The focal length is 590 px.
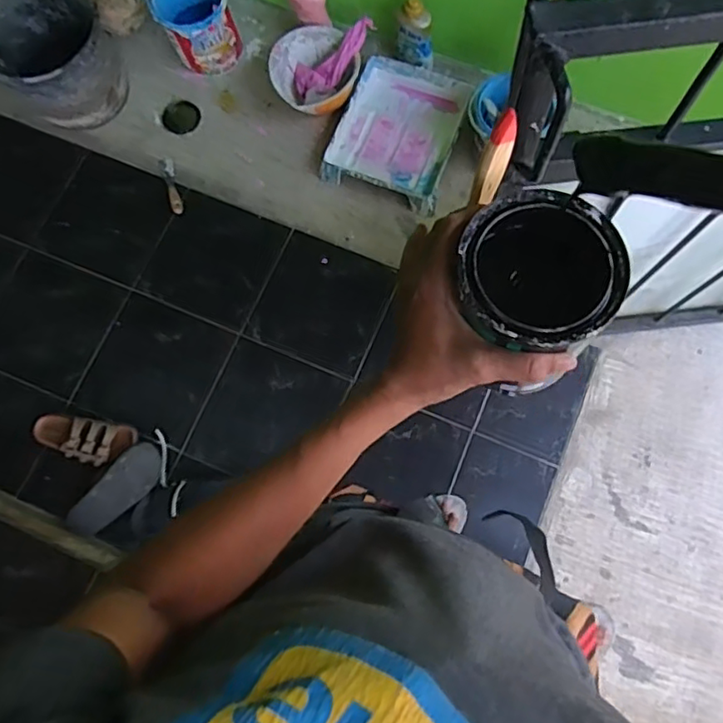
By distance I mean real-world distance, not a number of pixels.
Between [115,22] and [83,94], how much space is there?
0.283 metres

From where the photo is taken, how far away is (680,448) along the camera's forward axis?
1.306 meters

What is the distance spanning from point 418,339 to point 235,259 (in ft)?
3.869

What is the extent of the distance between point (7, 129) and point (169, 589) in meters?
1.631

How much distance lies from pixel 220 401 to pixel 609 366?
91.2 centimetres

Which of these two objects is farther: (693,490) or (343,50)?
(343,50)

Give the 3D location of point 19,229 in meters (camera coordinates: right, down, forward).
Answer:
(-0.879, -0.347, 1.593)

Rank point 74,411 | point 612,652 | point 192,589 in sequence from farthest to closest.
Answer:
point 74,411 → point 612,652 → point 192,589

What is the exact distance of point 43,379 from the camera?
143.6 centimetres

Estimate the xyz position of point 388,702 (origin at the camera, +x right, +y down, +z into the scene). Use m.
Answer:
(0.010, 0.111, 0.203)

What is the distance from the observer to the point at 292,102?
1492mm

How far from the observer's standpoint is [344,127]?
148.5 centimetres

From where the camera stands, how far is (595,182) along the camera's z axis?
24.8 centimetres

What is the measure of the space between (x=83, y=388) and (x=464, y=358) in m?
1.291

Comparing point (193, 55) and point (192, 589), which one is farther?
point (193, 55)

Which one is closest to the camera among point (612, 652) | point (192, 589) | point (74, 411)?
point (192, 589)

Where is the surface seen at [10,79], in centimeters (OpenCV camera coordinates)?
(-79.2, -64.3, 137.4)

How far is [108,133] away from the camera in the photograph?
5.207 ft

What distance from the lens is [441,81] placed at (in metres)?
1.502

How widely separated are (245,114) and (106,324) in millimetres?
644

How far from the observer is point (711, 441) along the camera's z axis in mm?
1299

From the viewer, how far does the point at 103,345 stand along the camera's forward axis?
1460 mm

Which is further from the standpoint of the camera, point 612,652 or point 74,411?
point 74,411
